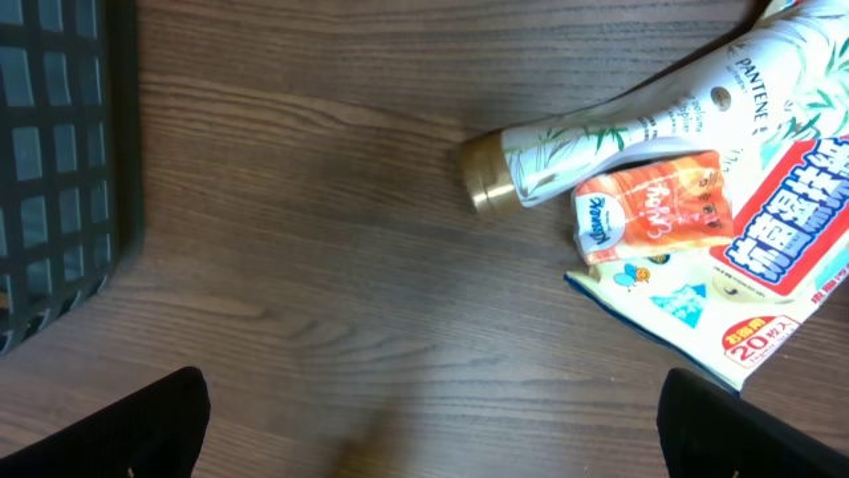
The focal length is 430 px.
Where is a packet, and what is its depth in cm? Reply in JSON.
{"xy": [653, 210], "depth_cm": 23.3}
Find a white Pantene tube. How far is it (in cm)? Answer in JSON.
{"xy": [762, 93], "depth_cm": 19.8}
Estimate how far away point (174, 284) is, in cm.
34.3
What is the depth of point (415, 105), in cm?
27.5
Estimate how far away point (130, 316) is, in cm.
35.9
